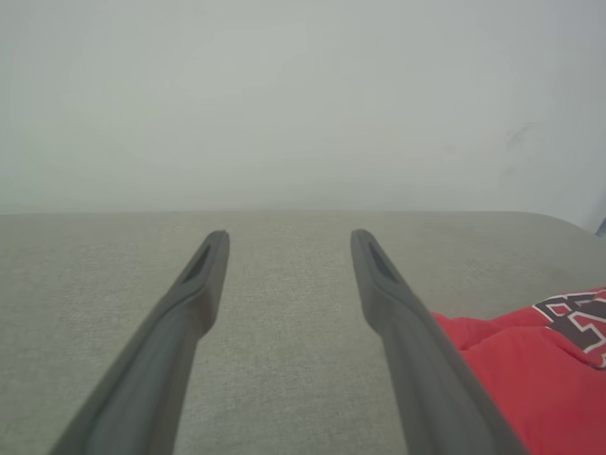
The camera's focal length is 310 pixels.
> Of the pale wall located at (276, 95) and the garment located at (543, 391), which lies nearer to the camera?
The garment is closer to the camera.
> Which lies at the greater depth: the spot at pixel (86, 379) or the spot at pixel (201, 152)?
It's the spot at pixel (201, 152).
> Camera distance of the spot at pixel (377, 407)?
20.9 cm from the camera.
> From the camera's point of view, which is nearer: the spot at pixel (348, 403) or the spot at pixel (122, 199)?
Closer: the spot at pixel (348, 403)
